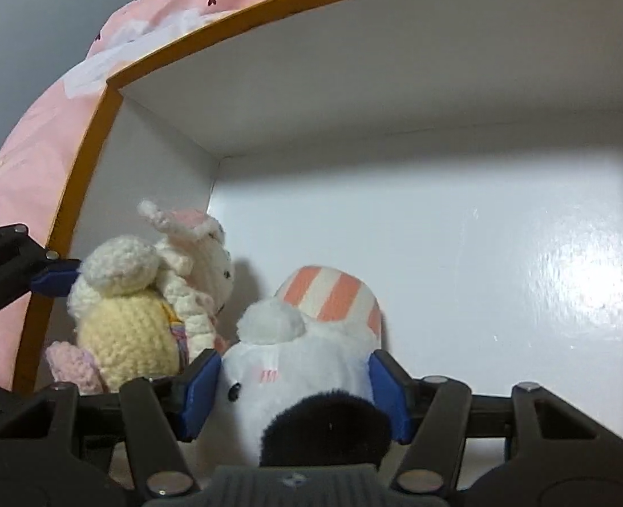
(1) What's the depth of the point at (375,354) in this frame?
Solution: Maybe 13.3 centimeters.
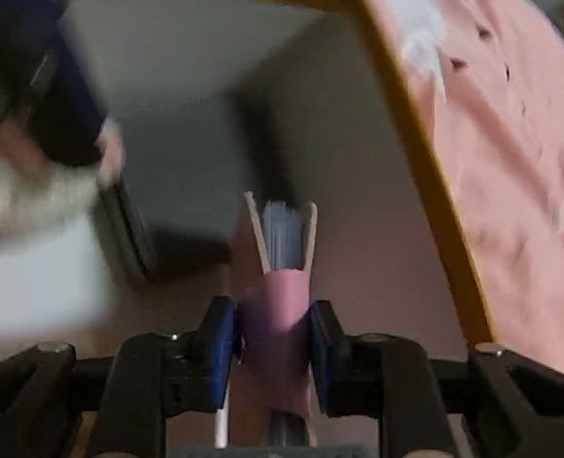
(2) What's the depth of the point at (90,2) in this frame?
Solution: Maybe 16.6 centimeters.
